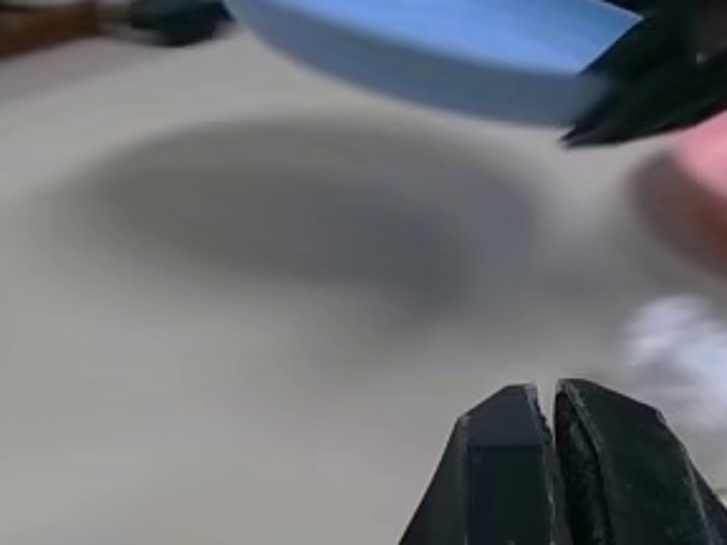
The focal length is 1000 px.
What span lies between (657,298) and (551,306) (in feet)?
0.14

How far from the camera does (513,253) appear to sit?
392mm

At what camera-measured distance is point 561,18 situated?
463 millimetres

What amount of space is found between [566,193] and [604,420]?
0.38m

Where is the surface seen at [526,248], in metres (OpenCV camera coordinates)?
(0.066, -0.009, 0.397)

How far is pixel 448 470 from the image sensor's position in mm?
77

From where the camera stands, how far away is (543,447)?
0.08 m

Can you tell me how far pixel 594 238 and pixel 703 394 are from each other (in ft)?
0.49

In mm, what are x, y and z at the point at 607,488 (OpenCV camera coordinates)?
(18, 16, 70)

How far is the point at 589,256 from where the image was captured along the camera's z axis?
38.9cm

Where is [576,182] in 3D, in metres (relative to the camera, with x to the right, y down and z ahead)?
(0.099, -0.041, 0.457)

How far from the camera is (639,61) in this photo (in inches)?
12.61

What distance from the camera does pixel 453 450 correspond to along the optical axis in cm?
7.9

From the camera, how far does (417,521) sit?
0.241 feet

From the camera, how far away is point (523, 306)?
35.2 centimetres
